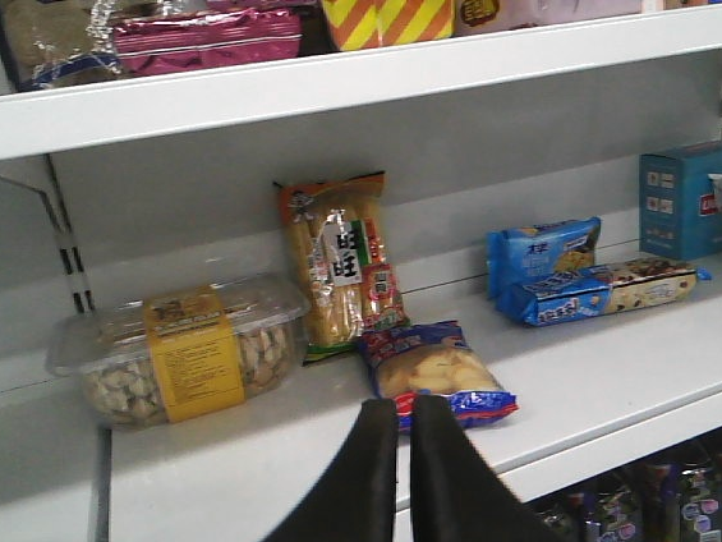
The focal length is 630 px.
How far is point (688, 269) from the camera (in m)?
0.753
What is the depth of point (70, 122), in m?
0.327
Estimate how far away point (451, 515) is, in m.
0.078
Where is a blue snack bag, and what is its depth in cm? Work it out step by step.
Pixel: (523, 255)
Edges: (486, 265), (593, 250)
Apparent span = √((593 - 486)² + (265 - 250)²) = 108 px
Real span ≈ 13.7 cm
Depth = focal length · real span / apparent span = 630 · 13.7 / 108 = 79.9 cm
